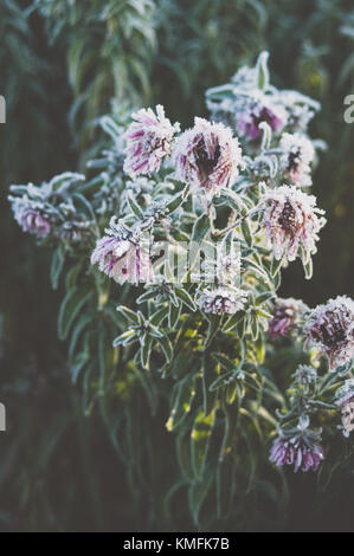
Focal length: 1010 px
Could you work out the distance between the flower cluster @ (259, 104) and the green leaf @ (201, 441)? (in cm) 14.8
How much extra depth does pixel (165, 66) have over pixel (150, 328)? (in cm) 20.5
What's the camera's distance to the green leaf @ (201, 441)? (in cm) 43.7
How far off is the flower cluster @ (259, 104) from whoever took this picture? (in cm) 43.8
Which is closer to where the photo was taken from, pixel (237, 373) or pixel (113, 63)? pixel (237, 373)
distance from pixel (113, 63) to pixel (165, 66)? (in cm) 7.5
